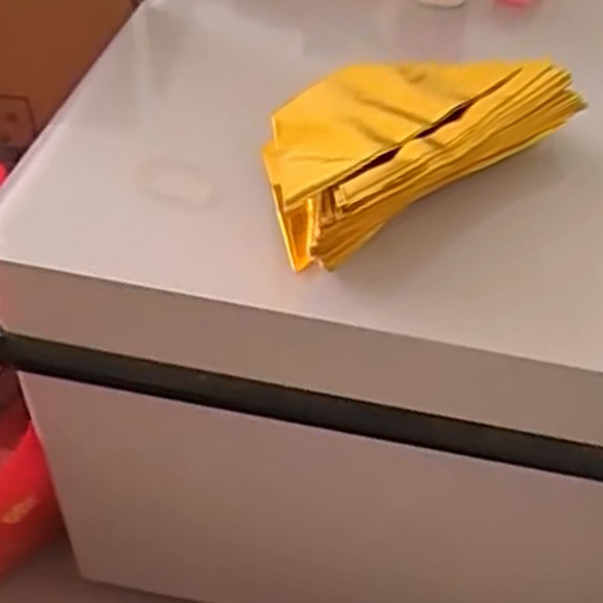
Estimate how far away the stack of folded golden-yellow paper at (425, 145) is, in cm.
54.9
